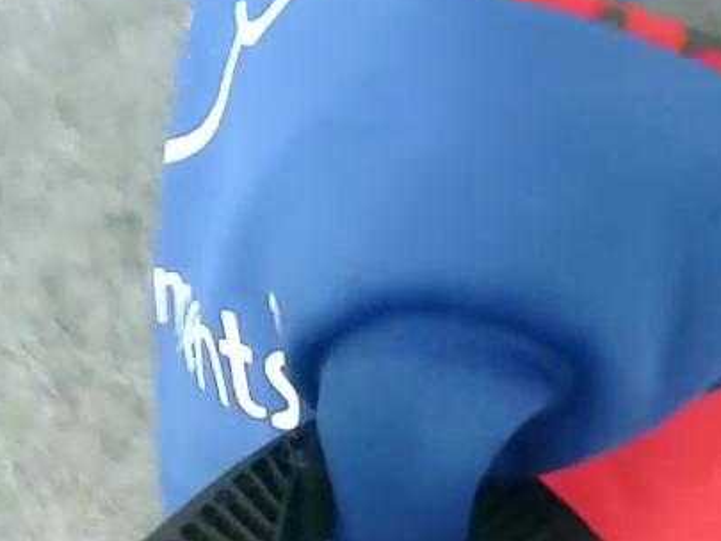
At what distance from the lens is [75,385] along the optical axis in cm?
27.2

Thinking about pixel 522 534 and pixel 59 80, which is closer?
pixel 522 534

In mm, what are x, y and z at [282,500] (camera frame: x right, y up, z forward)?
(-11, -31, 109)

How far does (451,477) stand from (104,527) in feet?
0.648

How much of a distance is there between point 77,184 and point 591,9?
0.174 metres

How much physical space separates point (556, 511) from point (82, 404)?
20.4cm

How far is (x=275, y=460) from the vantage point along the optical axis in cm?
11.9

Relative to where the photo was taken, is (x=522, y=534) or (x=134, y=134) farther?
(x=134, y=134)

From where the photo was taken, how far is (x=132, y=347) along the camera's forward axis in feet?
0.890

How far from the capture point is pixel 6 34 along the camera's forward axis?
272 mm

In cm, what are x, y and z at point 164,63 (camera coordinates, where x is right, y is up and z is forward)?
(-6.2, 6.6, 27.0)

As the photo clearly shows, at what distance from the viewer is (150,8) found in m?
0.270

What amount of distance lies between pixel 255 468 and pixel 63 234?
17.9cm

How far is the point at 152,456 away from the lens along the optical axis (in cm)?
27.2

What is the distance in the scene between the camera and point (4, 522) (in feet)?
0.901

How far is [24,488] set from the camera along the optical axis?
27.4 cm
